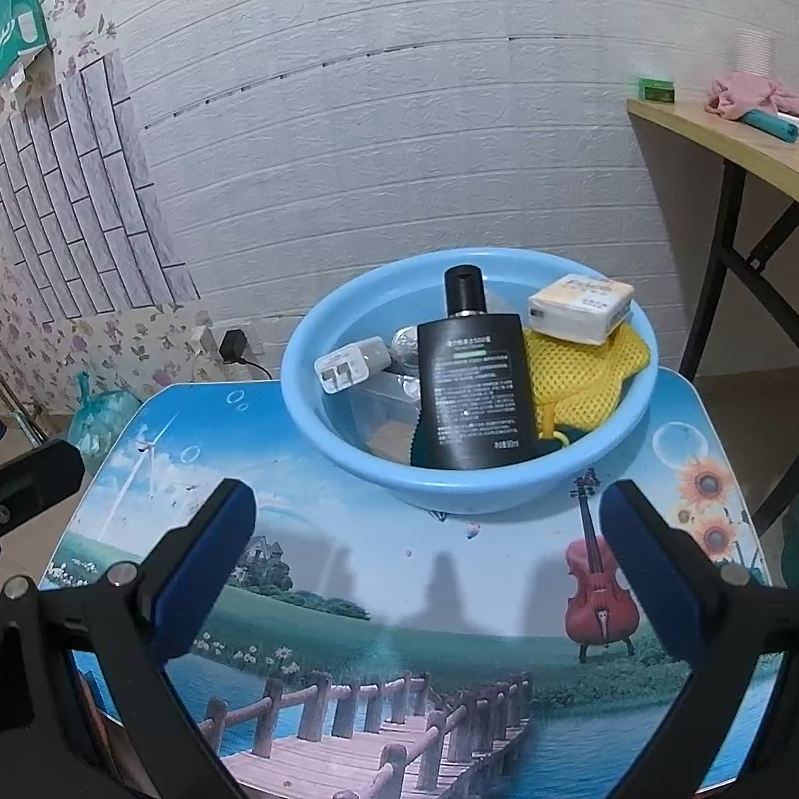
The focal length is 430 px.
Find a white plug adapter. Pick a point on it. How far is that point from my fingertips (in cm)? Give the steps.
Where the fingertips would meet: at (431, 477), depth ≈ 12.9 cm
White plug adapter: at (352, 365), depth ≈ 29.2 cm
Ahead = object depth − fingertip depth = 29.2 − 12.9 = 16.3 cm
Right of the fingertips ≈ -5.2 cm
Down from the fingertips ≈ -3.1 cm
Straight-line distance = √(ahead² + right² + down²) = √(16.3² + (-5.2)² + (-3.1)²) = 17.4 cm
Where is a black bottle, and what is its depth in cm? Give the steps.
Location: (476, 397)
Opposite edges: (419, 373), (525, 360)
Apparent size = √((525 − 419)² + (373 − 360)²) = 107 px
True size ≈ 5.8 cm
Distance = focal length × true size ÷ apparent size = 430 × 5.8 ÷ 107 = 23.3 cm
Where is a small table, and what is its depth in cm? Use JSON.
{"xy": [320, 623], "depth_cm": 22.9}
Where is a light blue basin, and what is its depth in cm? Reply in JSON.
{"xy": [469, 489], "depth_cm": 19.3}
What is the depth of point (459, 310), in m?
0.246
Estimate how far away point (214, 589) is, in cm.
7.2
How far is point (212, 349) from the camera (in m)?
0.930
